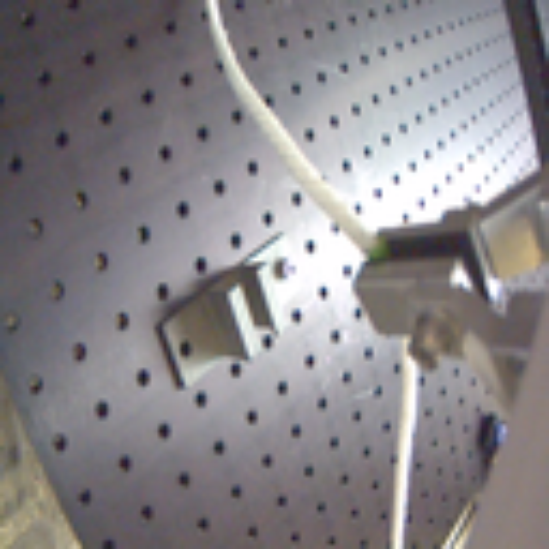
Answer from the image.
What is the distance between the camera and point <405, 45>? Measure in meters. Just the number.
0.357
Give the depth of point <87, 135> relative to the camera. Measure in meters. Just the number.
0.210
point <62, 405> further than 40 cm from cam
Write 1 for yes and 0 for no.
0
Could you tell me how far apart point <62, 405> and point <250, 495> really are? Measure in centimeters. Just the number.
12.3
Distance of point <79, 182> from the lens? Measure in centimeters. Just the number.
20.8
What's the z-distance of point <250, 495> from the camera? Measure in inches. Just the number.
10.5
